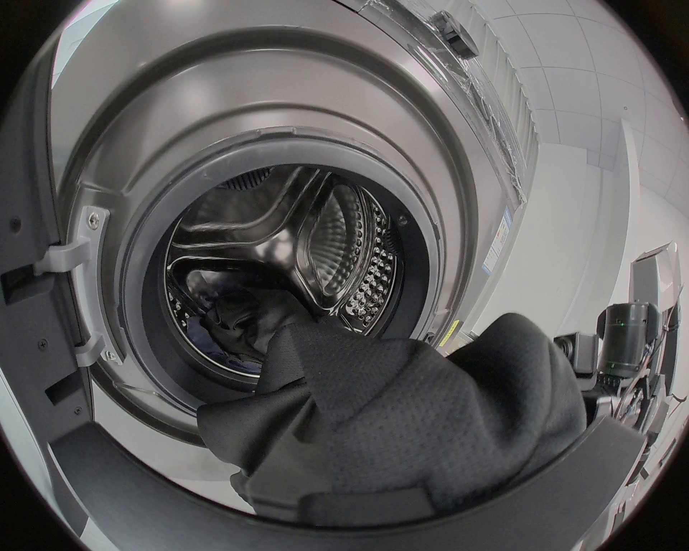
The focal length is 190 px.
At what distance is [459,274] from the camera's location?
9.30 inches

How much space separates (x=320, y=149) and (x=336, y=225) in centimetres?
36.5

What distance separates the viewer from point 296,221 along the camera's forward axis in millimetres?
383

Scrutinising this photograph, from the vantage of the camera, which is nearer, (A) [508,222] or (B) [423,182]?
(B) [423,182]

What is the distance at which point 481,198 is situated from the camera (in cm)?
18.5

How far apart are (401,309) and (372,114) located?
233 millimetres

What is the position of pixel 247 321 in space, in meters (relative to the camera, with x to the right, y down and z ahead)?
(-0.173, 0.083, 0.306)

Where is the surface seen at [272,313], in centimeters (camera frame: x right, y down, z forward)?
(-11.7, 6.3, 29.0)

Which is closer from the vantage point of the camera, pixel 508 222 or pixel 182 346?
pixel 182 346

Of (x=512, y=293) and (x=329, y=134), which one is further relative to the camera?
(x=512, y=293)

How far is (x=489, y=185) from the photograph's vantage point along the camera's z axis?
18.2 centimetres

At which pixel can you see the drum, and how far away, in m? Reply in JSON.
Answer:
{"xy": [338, 237], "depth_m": 0.479}

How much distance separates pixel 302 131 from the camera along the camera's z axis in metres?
0.09

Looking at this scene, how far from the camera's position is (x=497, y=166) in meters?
0.18

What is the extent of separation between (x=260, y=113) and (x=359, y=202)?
1.279 ft

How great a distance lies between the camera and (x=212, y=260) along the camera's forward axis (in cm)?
34.5

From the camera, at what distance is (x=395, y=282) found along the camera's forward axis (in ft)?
0.92

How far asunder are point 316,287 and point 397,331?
28.6 centimetres
